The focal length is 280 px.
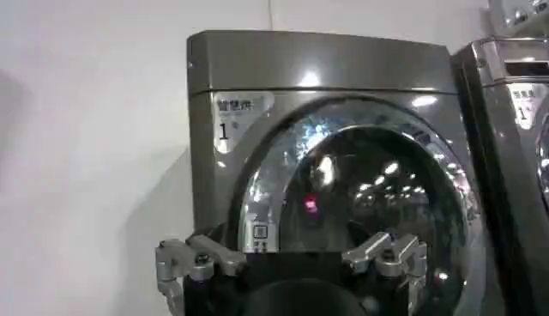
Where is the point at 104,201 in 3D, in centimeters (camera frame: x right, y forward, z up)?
(-69.1, 115.4, -17.7)

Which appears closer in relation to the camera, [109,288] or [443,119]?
[443,119]

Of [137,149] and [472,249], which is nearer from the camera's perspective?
[472,249]

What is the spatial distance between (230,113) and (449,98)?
1.813ft

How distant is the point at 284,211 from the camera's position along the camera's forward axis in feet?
1.771

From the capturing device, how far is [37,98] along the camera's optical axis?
1.189 m

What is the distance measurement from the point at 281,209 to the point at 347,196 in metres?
0.180

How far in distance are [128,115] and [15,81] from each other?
1.523 ft

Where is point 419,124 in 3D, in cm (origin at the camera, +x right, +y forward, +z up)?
(32.9, 62.9, 7.4)

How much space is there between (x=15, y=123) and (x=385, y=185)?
1.413 meters

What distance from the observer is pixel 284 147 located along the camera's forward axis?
0.561 m

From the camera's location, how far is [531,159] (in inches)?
27.24

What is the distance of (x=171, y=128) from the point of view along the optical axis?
1.300 meters

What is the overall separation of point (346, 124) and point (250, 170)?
0.723ft

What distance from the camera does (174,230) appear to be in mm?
1194

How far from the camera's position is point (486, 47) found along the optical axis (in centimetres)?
75.3

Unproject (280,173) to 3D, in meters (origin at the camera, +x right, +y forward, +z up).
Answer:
(0.016, 0.541, -0.030)

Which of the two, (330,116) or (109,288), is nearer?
(330,116)

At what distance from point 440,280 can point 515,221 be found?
0.897 feet

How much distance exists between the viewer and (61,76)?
1235 mm

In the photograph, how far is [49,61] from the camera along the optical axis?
48.78 inches
